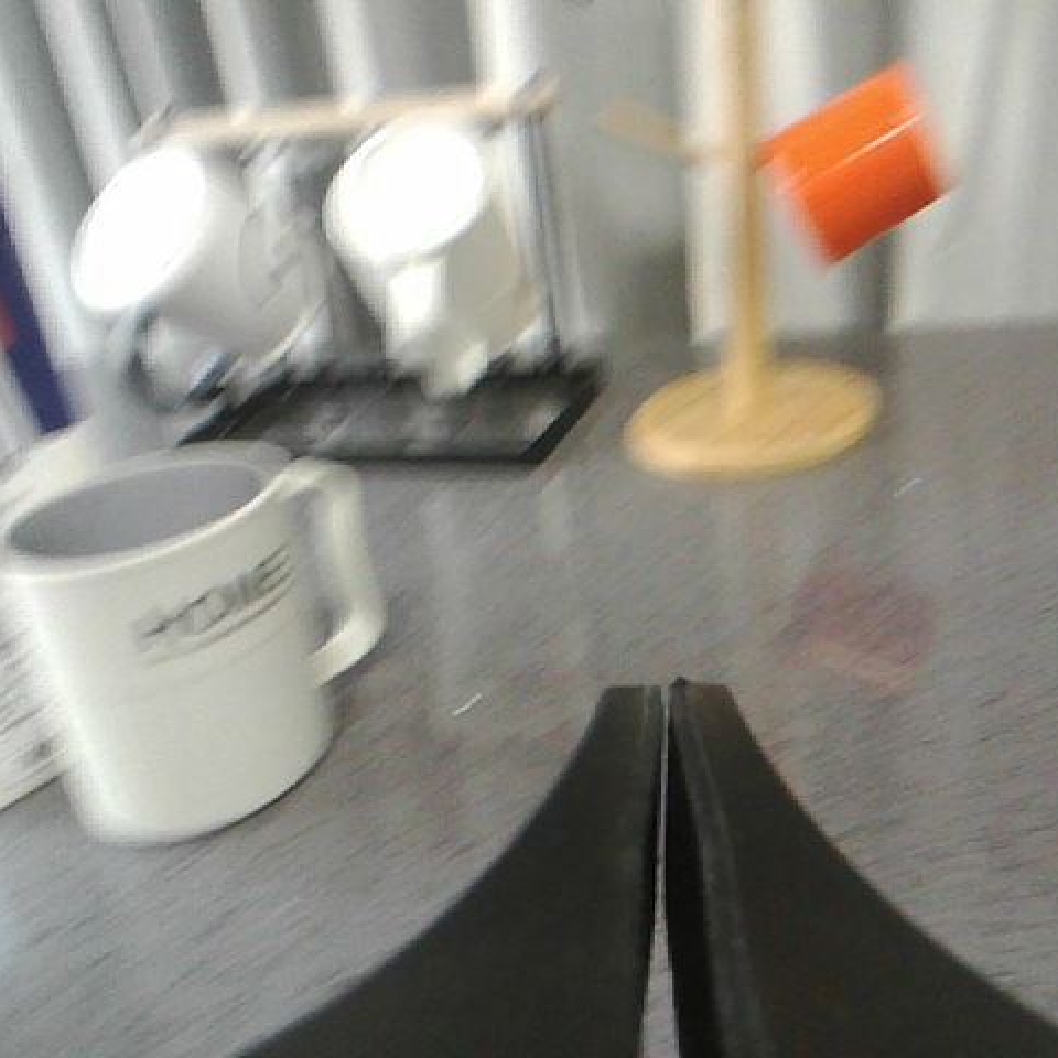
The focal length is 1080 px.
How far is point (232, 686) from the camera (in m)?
0.336
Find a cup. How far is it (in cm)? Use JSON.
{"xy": [155, 594], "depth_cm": 31.5}
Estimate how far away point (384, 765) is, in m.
0.364
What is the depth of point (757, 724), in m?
0.362
